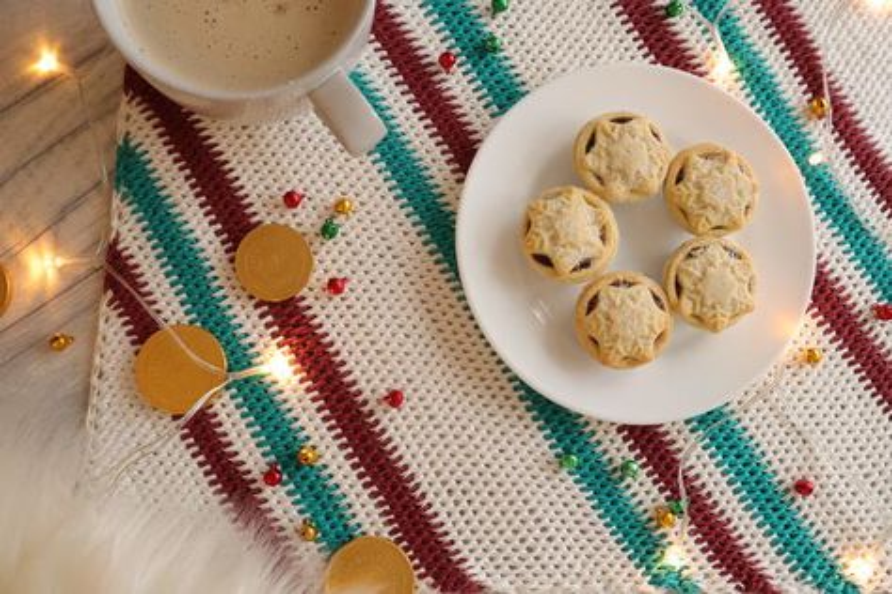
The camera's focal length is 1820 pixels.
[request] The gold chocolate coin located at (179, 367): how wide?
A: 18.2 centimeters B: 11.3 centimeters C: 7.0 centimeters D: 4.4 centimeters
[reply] D: 4.4 centimeters
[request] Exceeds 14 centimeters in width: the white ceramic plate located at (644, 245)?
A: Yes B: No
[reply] A: Yes
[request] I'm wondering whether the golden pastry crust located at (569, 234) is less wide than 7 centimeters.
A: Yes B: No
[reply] A: Yes
